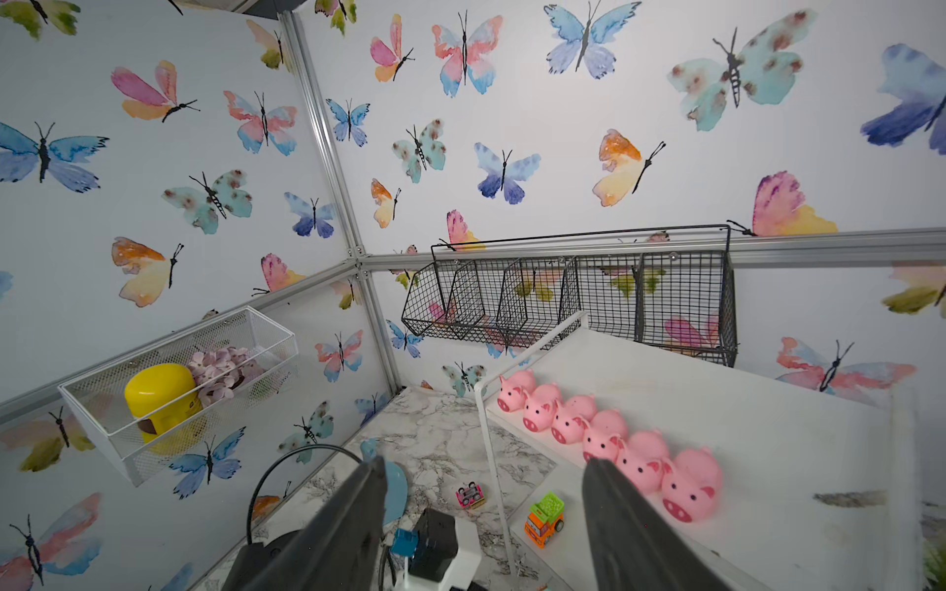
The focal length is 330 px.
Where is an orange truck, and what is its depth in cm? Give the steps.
Location: (543, 522)
Edges: (528, 535), (562, 501)
Apparent span = √((562 - 528)² + (535 - 501)²) = 48 px
Physical span ≈ 5.5 cm
Depth = focal length × physical span / apparent span = 330 × 5.5 / 48 = 37.8 cm
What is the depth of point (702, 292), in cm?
54.9
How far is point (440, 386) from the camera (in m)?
0.963
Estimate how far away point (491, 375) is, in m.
0.364
